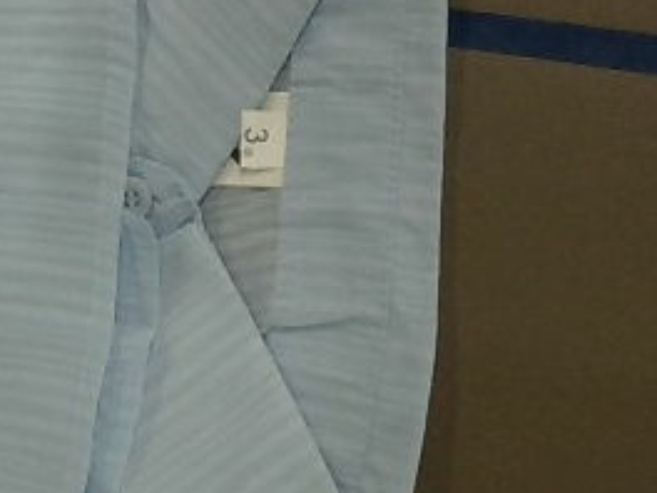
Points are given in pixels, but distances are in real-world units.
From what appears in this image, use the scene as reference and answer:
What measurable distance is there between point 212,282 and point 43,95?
2.71 inches

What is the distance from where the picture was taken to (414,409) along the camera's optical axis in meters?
0.286

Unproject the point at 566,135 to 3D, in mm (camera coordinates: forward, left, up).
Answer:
(287, -59, 28)

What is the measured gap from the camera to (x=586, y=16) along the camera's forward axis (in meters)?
0.288

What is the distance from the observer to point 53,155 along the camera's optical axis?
1.004 feet

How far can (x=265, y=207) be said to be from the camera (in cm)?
29.8

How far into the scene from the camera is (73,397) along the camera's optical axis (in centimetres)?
30.2

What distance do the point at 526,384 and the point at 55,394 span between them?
4.79 inches

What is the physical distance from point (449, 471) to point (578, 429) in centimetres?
3.3

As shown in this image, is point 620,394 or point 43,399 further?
point 43,399

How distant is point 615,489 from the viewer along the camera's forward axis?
281 mm

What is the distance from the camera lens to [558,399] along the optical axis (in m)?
0.285

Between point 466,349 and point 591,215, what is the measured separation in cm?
4.5

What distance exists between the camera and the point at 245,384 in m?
0.296

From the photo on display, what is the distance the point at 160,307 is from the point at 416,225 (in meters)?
0.070

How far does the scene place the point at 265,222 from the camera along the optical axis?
298 mm

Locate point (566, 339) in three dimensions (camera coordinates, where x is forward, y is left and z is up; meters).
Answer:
(0.285, -0.058, -0.023)

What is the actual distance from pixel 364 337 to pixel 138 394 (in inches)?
2.41

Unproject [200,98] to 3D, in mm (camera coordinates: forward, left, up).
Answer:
(302, 34, 39)
